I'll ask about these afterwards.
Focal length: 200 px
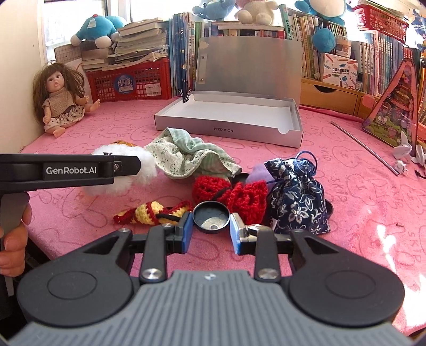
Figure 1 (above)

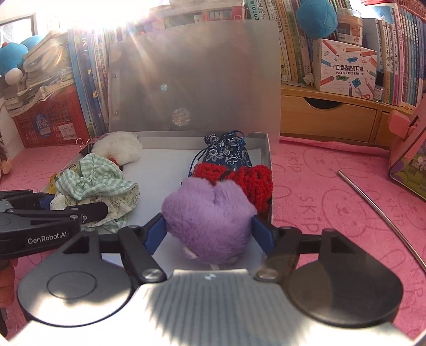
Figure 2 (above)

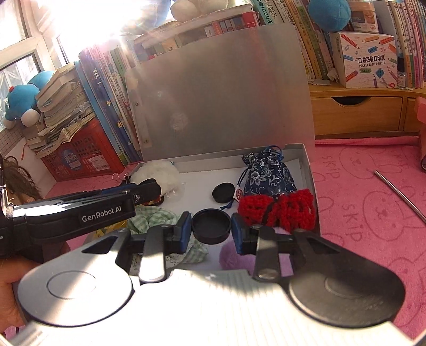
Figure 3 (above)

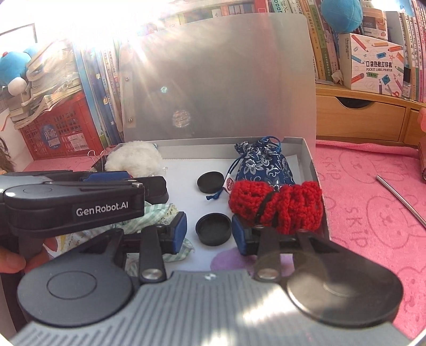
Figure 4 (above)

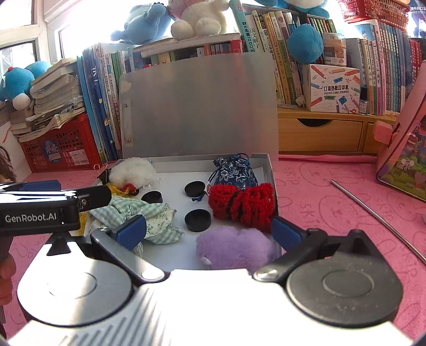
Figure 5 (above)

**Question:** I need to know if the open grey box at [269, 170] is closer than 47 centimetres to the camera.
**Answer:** Yes.

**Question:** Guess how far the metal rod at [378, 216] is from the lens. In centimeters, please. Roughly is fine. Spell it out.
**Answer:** Twenty centimetres.

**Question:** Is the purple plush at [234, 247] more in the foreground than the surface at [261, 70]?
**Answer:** Yes.

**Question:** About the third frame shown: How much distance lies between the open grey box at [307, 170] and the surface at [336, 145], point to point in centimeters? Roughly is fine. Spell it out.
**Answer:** Eleven centimetres.

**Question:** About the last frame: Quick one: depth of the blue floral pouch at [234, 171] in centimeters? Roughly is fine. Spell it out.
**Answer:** Twenty-nine centimetres.

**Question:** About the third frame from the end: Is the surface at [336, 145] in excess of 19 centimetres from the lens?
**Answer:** Yes.

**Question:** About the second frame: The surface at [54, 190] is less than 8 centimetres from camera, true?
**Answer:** No.

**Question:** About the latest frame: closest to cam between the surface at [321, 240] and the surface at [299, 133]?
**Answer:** The surface at [321, 240].

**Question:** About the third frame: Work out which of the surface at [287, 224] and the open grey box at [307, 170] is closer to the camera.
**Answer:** The surface at [287, 224].

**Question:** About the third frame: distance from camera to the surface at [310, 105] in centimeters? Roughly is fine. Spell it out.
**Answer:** Twenty-five centimetres.

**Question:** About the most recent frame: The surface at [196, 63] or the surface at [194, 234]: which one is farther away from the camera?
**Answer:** The surface at [196, 63].

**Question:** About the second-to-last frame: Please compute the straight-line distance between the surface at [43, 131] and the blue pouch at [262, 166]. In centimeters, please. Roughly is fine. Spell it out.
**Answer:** Fifty-six centimetres.

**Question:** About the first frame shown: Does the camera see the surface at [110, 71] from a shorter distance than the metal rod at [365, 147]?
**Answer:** No.

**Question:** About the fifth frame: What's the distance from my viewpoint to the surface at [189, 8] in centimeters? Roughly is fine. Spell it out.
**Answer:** Thirty-four centimetres.

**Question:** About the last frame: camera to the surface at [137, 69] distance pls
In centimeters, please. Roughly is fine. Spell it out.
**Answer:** Thirty-six centimetres.

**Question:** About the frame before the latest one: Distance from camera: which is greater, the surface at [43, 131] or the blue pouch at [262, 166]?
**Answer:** The surface at [43, 131].

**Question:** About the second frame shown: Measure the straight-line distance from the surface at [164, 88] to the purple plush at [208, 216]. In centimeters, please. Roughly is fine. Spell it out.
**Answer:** Twenty-seven centimetres.

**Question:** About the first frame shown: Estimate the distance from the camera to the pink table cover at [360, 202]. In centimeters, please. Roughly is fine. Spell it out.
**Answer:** Twenty-two centimetres.

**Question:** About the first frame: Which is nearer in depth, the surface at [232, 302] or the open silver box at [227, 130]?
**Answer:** The surface at [232, 302].

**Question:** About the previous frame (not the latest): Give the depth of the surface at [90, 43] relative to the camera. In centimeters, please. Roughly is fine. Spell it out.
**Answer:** Twenty-six centimetres.

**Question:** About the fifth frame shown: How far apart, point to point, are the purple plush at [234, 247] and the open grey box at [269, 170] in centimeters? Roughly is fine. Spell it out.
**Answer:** Sixteen centimetres.

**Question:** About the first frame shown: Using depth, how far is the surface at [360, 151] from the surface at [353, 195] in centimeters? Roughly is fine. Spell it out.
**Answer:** Seventeen centimetres.

